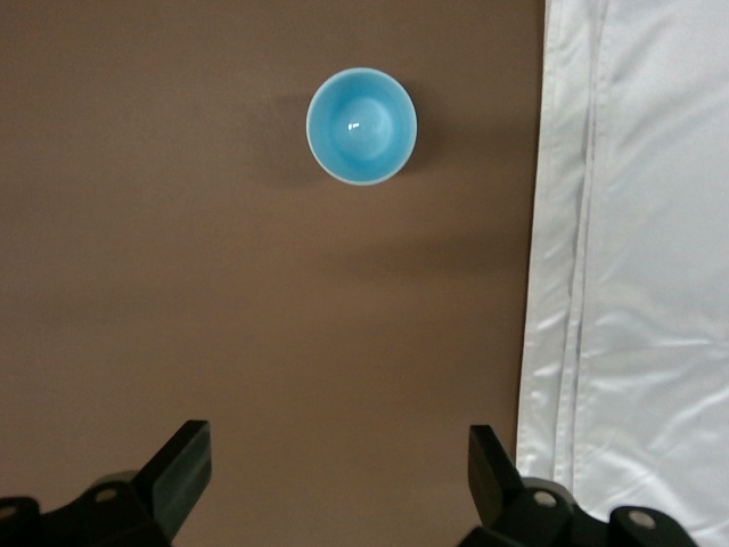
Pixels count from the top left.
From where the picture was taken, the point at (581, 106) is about 37.2 cm away.
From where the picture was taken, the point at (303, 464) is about 48.3 cm away.
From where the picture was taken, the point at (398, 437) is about 47.2 cm away.
